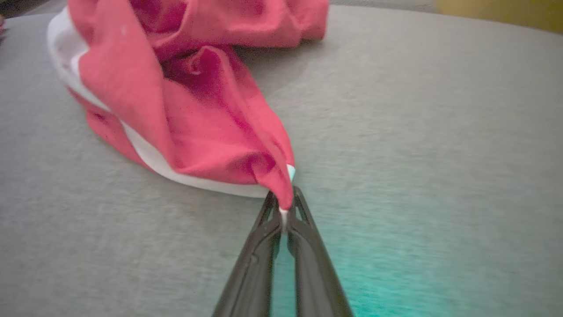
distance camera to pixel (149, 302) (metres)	0.094
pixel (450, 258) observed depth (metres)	0.098
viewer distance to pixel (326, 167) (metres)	0.121
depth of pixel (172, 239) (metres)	0.105
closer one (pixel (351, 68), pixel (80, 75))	pixel (80, 75)
